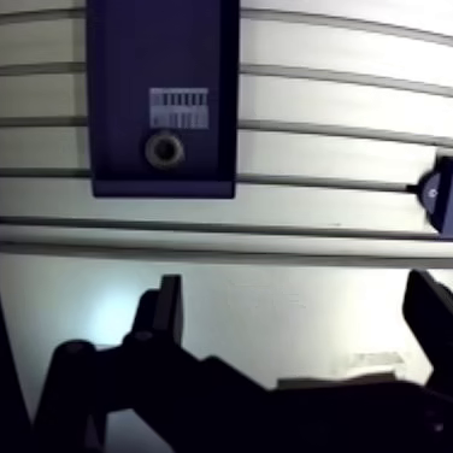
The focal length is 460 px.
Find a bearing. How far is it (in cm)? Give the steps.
Position in the image: (162, 151)
Edges: (165, 130), (165, 170)
Apparent size = 170 - 130 = 40 px
True size ≈ 3.5 cm
Depth = focal length · true size / apparent size = 460 · 3.5 / 40 = 40.2 cm
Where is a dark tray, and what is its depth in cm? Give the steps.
Position in the image: (117, 72)
Edges: (88, 99), (236, 99)
Apparent size = 236 - 88 = 148 px
True size ≈ 12.5 cm
Depth = focal length · true size / apparent size = 460 · 12.5 / 148 = 38.9 cm
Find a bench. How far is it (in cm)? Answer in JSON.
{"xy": [333, 110], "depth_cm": 39.6}
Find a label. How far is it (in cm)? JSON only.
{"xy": [181, 107], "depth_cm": 39.0}
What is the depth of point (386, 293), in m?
0.457
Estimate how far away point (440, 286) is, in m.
0.148
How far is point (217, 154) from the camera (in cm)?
40.5
